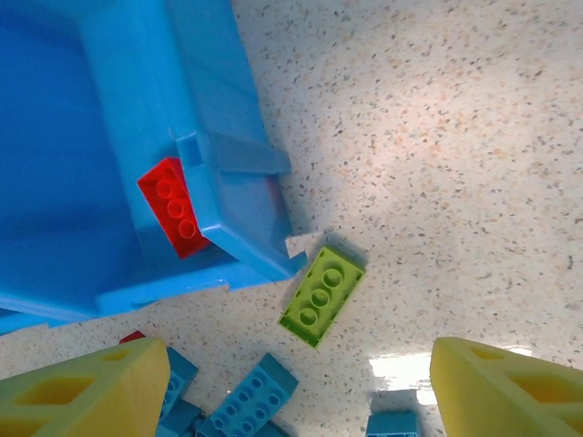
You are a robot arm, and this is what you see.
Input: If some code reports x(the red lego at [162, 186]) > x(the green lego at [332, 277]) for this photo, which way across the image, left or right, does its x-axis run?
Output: left
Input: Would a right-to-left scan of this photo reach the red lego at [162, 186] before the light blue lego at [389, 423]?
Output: no
